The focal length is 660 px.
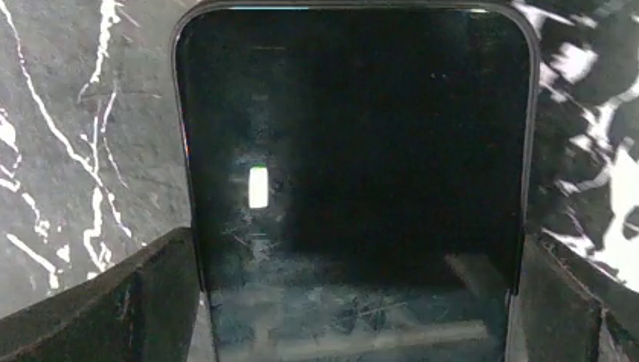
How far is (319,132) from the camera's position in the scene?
131mm

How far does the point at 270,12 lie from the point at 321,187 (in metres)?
0.04

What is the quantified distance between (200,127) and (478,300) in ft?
0.23

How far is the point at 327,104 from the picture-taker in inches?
5.06

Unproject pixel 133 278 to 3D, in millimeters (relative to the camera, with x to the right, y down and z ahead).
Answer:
(-30, 16, 114)

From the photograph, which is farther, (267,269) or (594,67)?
(267,269)

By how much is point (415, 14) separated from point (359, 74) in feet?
0.05

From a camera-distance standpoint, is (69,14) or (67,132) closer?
(69,14)

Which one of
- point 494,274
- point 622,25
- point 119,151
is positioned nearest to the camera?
point 622,25

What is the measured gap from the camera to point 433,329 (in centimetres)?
14.9

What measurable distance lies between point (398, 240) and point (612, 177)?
1.90 inches

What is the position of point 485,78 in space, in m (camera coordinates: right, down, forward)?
(0.031, -0.019, 0.121)

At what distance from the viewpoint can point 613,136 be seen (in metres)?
0.13

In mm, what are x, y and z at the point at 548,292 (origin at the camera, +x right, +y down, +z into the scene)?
(42, 20, 117)

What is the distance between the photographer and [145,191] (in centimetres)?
18.4

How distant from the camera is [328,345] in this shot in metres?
0.15

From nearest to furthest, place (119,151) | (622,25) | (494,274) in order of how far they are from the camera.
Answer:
(622,25)
(494,274)
(119,151)

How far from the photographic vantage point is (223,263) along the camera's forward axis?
0.485ft

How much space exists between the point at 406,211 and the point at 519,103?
32mm

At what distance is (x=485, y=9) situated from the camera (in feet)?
0.38

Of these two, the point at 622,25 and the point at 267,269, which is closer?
the point at 622,25

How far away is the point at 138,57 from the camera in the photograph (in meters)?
0.16

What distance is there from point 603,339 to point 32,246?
0.18 meters
